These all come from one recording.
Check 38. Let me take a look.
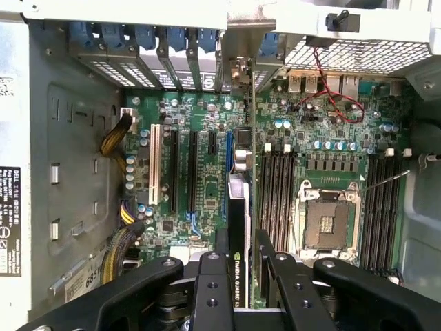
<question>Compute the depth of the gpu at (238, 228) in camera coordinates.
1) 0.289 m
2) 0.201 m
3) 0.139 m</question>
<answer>3</answer>
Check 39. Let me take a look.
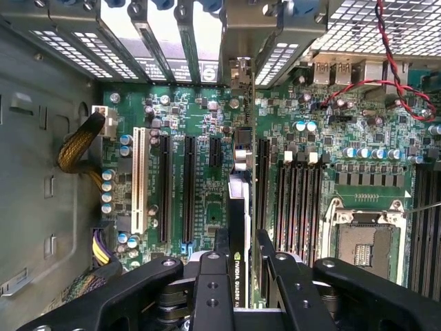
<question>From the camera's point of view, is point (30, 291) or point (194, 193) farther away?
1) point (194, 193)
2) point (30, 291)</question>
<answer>1</answer>
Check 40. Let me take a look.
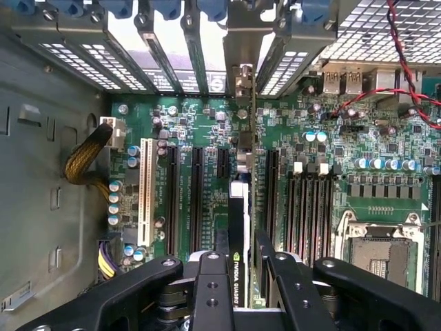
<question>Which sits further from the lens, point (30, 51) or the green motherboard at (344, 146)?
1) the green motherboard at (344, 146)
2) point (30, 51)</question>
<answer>1</answer>
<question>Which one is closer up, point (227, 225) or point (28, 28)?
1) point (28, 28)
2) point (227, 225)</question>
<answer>1</answer>
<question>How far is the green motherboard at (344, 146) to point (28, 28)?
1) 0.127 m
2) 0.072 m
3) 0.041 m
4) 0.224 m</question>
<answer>4</answer>
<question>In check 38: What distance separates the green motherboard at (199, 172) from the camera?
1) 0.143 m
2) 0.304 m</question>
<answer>2</answer>
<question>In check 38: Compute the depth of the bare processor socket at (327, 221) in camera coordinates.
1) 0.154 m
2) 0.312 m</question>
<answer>2</answer>
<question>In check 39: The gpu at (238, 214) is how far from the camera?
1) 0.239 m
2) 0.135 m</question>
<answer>2</answer>
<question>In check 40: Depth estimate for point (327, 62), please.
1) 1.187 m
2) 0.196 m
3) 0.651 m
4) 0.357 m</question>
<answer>2</answer>
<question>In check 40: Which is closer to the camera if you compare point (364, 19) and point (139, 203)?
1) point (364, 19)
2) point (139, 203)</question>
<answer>1</answer>
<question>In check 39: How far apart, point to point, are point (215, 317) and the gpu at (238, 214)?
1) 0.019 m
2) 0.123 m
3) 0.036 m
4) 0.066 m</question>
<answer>4</answer>
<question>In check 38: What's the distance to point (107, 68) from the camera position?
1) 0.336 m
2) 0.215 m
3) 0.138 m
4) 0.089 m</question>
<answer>2</answer>
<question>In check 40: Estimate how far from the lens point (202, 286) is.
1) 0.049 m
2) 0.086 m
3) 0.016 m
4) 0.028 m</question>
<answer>2</answer>
